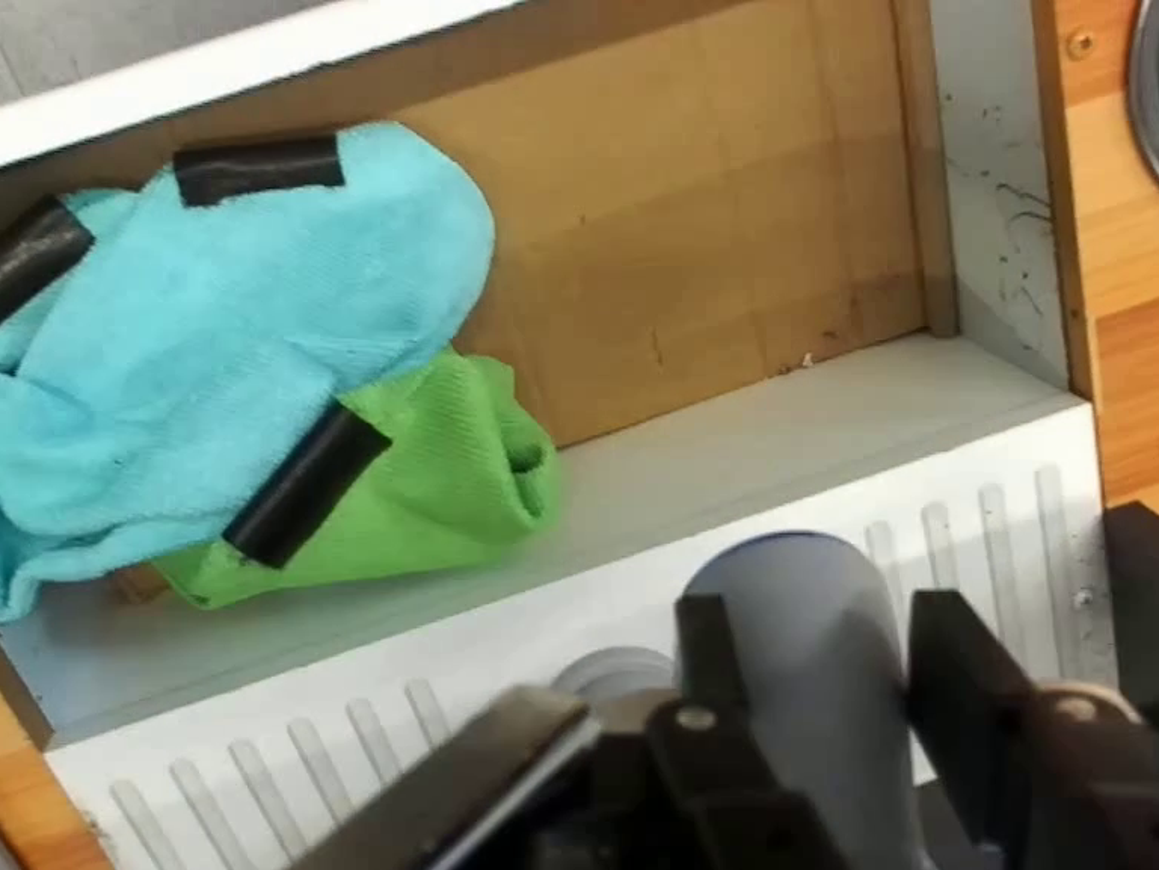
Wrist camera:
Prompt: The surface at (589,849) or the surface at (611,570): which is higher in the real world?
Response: the surface at (589,849)

